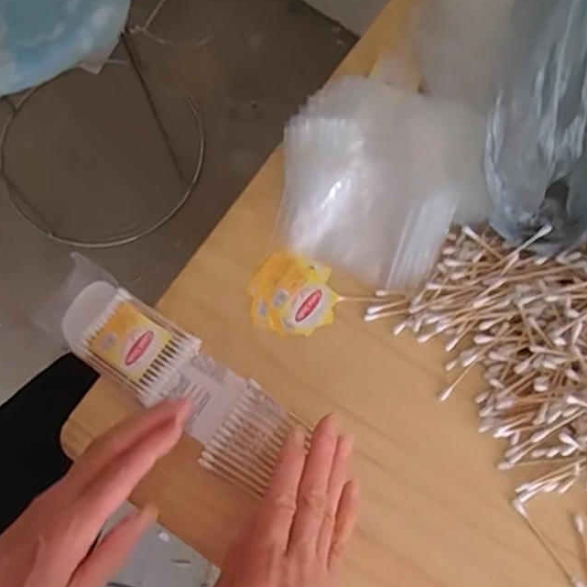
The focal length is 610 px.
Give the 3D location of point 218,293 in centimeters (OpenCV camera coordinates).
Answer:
(-5.6, 0.0, 45.7)

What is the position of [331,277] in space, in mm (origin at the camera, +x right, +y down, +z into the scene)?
(29, -12, 457)

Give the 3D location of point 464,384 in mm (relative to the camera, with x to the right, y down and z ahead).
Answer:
(122, 65, 434)

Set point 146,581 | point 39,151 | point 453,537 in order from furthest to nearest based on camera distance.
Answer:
point 39,151 → point 146,581 → point 453,537

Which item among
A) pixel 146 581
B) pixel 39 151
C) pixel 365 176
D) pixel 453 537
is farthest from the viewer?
pixel 39 151

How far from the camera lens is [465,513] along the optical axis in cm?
40.9

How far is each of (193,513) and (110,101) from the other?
0.799 meters

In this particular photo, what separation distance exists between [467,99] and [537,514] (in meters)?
0.287

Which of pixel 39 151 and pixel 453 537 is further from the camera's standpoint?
pixel 39 151

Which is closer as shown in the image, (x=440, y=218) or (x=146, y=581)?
(x=440, y=218)

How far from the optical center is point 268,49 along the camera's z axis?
1029 millimetres

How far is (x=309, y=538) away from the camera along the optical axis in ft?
1.159

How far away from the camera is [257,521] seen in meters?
0.347

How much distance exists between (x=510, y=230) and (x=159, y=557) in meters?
0.689

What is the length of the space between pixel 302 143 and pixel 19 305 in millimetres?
655

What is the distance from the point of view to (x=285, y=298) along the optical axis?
447 mm

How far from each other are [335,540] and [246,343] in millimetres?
149

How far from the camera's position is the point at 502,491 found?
41.4cm

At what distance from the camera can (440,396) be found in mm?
433

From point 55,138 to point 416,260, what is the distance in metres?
0.751

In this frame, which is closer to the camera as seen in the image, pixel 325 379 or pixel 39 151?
pixel 325 379

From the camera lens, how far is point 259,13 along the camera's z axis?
1.034 metres

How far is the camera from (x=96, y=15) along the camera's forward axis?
0.601m
